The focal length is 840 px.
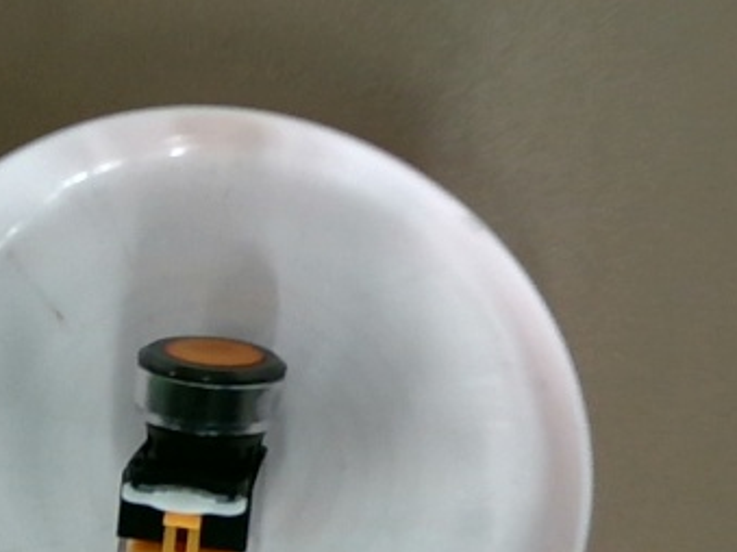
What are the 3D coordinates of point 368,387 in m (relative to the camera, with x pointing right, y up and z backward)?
(0.000, -0.029, -0.218)

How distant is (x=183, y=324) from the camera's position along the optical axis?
21.7 cm

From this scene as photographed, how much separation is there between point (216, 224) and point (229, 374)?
0.129 feet

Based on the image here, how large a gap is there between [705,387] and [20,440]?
181 millimetres

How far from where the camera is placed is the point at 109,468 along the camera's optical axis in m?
0.223

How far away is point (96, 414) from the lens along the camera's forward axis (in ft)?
0.725

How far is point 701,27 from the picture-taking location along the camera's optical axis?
0.674 feet

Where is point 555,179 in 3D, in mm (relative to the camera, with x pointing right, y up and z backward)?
(48, 25, -212)

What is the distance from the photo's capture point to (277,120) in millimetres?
194

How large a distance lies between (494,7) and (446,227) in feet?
0.183

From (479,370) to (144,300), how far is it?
8.7cm

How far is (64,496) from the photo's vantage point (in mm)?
224

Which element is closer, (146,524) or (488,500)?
(146,524)

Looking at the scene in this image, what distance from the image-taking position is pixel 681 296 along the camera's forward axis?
8.53 inches

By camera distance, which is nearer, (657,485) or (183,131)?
(183,131)

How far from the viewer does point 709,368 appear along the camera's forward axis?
220 mm

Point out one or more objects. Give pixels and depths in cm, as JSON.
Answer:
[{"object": "switch", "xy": [196, 483], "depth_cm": 18.8}, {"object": "plate", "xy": [414, 385], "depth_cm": 21.7}]
